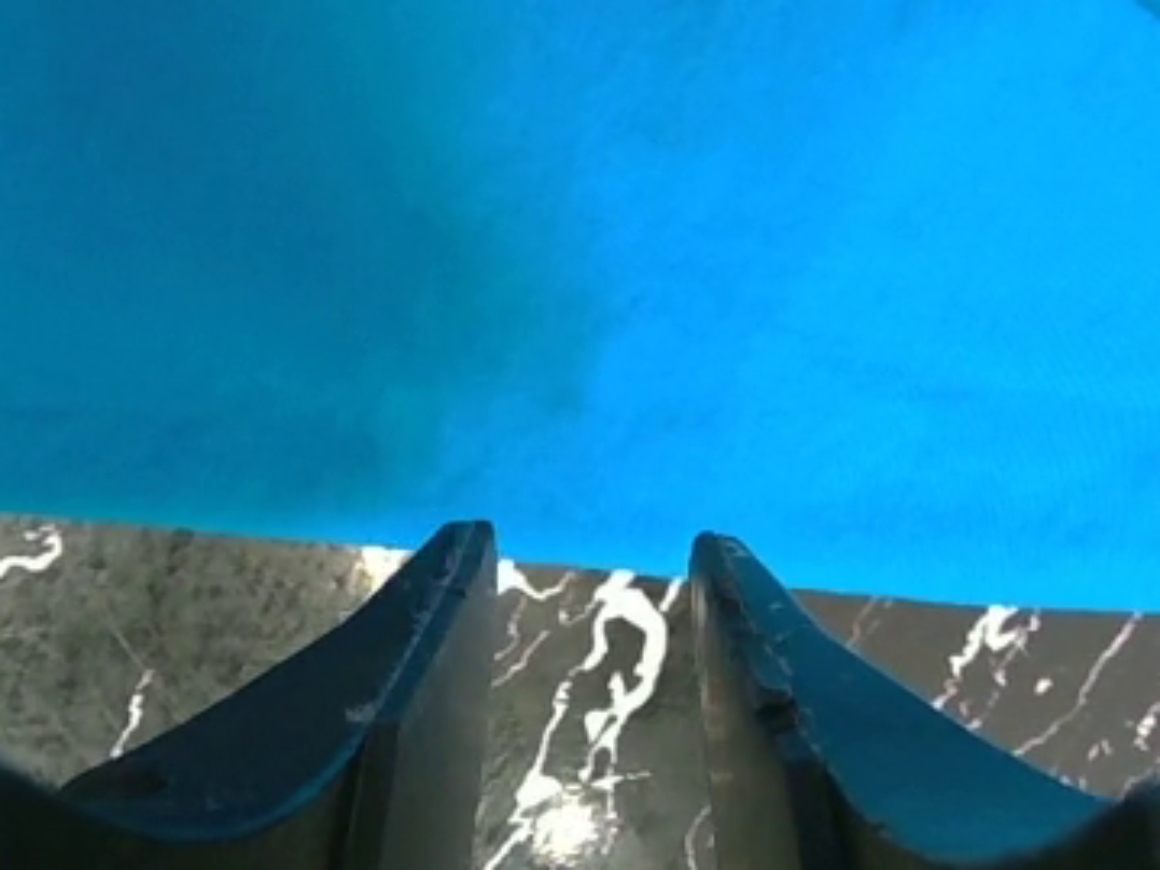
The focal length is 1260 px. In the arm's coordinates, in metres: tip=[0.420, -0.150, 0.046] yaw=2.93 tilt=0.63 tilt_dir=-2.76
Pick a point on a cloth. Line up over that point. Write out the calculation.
Cloth: at (886, 92)
Spot straight below the gripper: (497, 456)
Gap right in the picture ≈ 0.060 m
Gap up in the picture ≈ 0.041 m
Picture right, in the arm's axes = (cos(yaw), sin(yaw)) = (cos(2.93), sin(2.93)) = (-0.978, 0.210)
Picture up, in the arm's axes = (-sin(yaw), cos(yaw)) = (-0.210, -0.978)
Move = gap right × picture right + gap up × picture up = 0.060 × (-0.978, 0.210) + 0.041 × (-0.210, -0.978) = (-0.067, -0.027) m
Goal = tip + move = (0.420, -0.150) + (-0.067, -0.027) = (0.353, -0.177) m
Length of the move = √((-0.067)² + (-0.027)²) = 0.072 m
Lined up already (within 0.02 m)? 0.072 ≥ 0.02, so no
